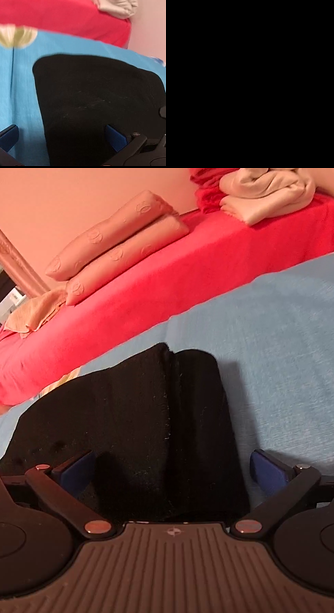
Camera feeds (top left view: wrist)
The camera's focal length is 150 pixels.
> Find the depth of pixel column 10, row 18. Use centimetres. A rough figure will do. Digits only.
58
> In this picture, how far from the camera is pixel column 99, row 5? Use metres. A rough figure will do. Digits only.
0.72
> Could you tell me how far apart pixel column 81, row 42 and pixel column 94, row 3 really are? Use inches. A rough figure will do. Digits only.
22
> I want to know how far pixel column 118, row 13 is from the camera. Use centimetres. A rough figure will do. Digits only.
76
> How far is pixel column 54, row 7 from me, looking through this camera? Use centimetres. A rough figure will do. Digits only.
63
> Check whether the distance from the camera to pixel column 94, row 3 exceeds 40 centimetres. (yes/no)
Yes
